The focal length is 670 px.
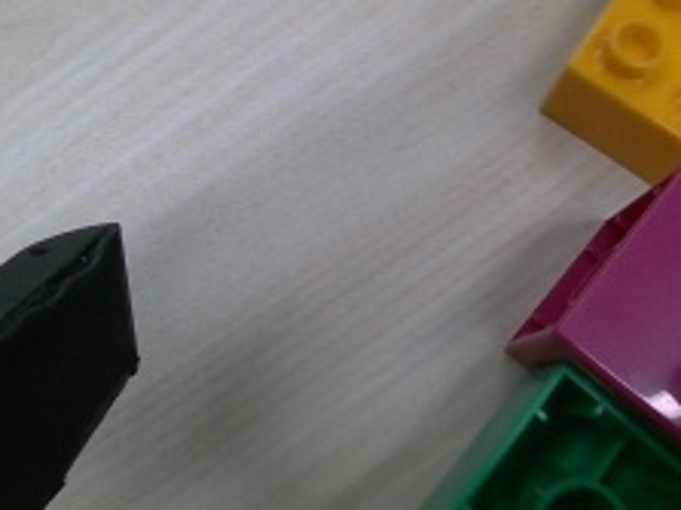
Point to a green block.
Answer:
(569,499)

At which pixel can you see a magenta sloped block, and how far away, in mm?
[676,316], 78 mm

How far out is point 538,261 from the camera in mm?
119

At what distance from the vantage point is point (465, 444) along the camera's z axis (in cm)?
11.3

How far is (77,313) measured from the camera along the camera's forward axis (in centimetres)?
7.9

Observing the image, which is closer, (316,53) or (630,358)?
(630,358)

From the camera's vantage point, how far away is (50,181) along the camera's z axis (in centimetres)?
12.7

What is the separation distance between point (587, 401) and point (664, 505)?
0.046 feet

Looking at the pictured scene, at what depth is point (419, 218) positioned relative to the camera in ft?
0.400

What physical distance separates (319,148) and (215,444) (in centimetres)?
5.6

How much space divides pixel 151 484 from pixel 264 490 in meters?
0.019

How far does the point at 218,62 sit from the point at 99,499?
3.20 inches

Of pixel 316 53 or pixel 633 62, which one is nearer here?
pixel 633 62

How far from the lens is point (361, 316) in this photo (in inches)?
4.68

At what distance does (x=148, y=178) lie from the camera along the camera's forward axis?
12.6cm

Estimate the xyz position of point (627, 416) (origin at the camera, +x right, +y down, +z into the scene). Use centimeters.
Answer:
(3.7, 2.1, 8.4)

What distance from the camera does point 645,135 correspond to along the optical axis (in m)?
0.109

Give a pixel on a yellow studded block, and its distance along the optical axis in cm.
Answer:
[676,59], 10.5 cm

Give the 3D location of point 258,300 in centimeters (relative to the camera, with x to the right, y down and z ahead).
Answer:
(-1.4, 0.8, 12.0)
